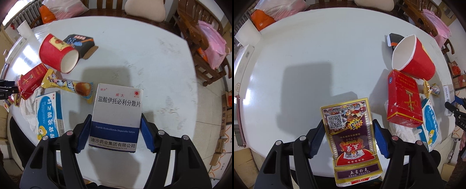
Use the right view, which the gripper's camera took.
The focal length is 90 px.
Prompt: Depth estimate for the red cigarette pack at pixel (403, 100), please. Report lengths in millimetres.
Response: 102 mm

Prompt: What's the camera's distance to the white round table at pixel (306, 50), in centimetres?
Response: 14.9 cm

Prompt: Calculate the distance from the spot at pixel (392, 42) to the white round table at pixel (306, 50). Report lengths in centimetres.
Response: 18.2 cm

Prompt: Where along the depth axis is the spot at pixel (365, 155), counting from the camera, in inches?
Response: 3.8 in

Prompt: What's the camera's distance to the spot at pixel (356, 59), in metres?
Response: 0.153 m

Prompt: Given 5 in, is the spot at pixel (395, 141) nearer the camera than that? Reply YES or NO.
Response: YES

